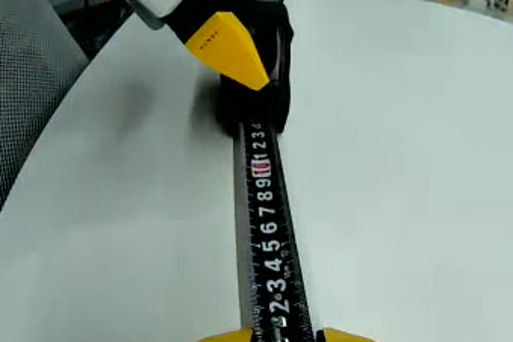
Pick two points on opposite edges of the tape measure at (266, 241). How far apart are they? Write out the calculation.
Physical size ≈ 2.2 cm
Opposite edges: (247, 245), (294, 236)
Apparent size = √((294 − 247)² + (245 − 236)²) = 48 px
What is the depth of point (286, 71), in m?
0.202
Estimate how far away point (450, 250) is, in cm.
15.8
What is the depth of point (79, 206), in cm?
16.0
